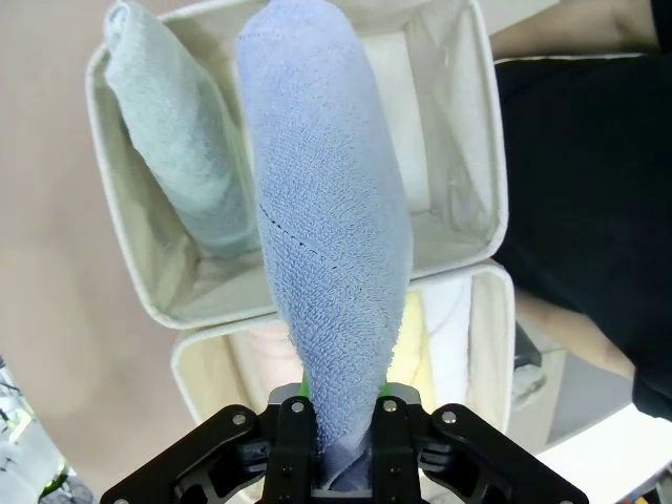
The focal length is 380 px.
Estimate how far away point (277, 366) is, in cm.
35.5
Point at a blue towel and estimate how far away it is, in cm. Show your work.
Pixel: (332, 215)
Edges: (263, 252), (410, 230)
Size in the image = sqrt((410 - 263)**2 + (252 - 230)**2) = 149 px
Actual size ~ 4.9 cm
Distance from the camera = focal length * actual size / size in the image = 380 * 4.9 / 149 = 12.5 cm
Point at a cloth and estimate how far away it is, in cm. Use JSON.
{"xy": [183, 131], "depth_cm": 21.7}
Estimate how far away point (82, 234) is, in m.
0.361
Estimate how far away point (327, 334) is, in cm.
10.8
